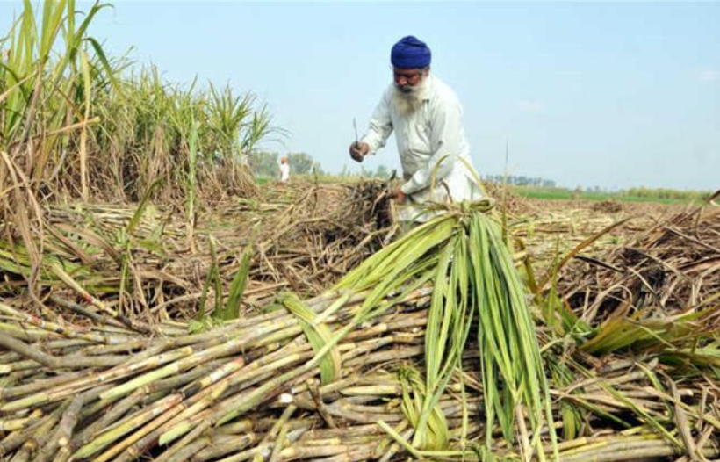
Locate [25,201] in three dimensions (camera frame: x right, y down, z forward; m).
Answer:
(-0.93, -0.08, 1.89)

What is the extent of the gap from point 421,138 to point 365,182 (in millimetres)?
1173

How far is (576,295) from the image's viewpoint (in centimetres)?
219

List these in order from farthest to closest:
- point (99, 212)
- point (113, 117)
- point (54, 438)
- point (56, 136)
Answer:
point (113, 117) > point (99, 212) > point (56, 136) > point (54, 438)

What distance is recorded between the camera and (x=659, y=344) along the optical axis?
69.6 inches

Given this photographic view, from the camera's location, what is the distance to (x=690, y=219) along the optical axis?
237 cm

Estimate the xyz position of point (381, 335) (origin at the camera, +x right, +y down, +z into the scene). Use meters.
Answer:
(0.05, 0.26, 1.69)

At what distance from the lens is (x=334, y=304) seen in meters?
1.64

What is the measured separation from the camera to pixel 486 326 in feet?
5.36

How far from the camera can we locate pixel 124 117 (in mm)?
4980

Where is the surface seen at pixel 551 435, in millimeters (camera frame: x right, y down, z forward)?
(429, 457, 1520)

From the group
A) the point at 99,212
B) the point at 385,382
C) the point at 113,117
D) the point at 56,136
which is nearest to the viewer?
the point at 385,382

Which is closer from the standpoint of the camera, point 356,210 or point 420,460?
point 420,460

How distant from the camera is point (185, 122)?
541 cm

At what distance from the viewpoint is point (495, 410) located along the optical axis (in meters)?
1.62

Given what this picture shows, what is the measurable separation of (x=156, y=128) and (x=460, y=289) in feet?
12.8

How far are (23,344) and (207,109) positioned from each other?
15.8 ft

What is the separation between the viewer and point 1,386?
1.43m

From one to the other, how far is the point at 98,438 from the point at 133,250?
0.99m

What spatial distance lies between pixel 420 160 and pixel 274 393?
8.77ft

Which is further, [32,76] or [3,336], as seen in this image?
[32,76]

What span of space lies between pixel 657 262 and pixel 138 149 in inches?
158

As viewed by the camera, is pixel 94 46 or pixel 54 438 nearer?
pixel 54 438
